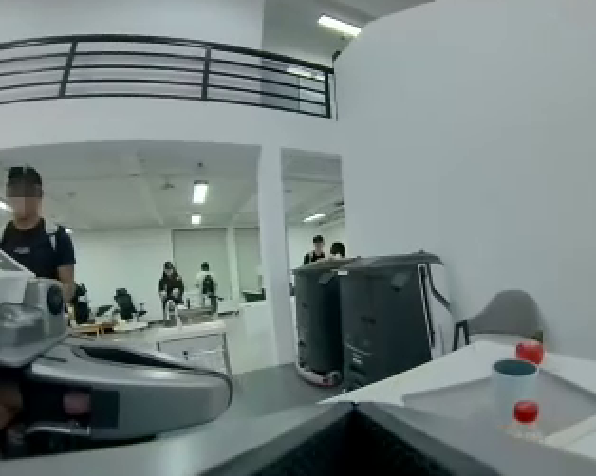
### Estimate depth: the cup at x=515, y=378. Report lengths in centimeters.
33.5 centimeters

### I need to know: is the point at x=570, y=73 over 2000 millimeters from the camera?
no

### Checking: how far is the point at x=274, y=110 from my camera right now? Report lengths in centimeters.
316.7 centimeters

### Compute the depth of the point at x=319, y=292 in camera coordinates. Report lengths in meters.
2.314 meters

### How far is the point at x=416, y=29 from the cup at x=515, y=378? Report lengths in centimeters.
283.6 centimeters

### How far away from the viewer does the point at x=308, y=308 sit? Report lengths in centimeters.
238.1 centimeters

